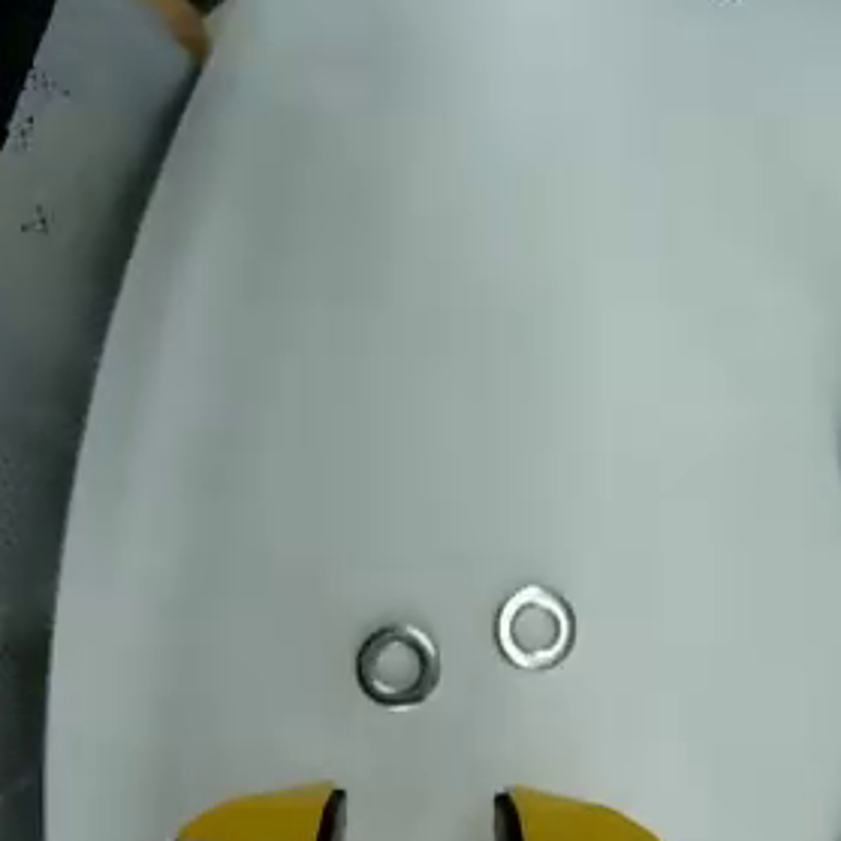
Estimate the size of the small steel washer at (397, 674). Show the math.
Physical span ≈ 1.9 cm
Endpoints: (397, 625), (397, 706)
Span in pixels = 706 - 625 = 81 px
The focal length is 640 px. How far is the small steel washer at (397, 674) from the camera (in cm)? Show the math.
Distance from the camera = focal length · physical span / span in pixels = 640 · 1.9 / 81 = 15.0 cm
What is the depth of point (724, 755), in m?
0.136
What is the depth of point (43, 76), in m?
0.143
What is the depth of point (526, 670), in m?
0.144
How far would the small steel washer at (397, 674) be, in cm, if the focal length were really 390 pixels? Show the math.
Distance from the camera = focal length · physical span / span in pixels = 390 · 1.9 / 81 = 9.1 cm
